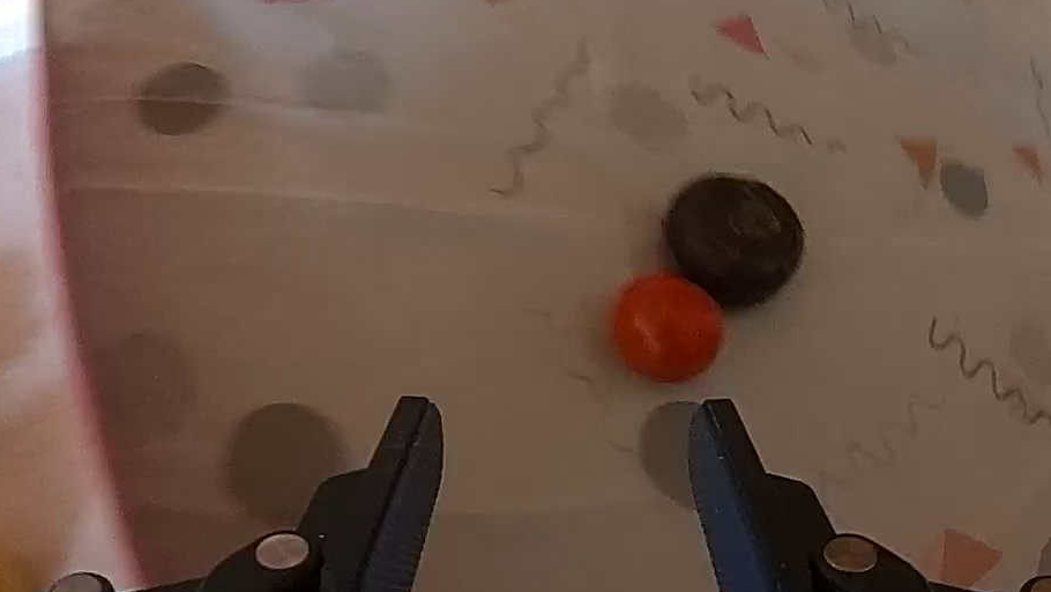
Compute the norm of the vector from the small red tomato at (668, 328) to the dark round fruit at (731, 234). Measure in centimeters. Around 3.8 centimeters
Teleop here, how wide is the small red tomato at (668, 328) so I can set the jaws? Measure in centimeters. Around 2.9 centimeters
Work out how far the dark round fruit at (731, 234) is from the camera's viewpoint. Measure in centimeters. Around 19.7 centimeters
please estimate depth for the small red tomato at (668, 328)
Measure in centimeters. Around 17.7 centimeters
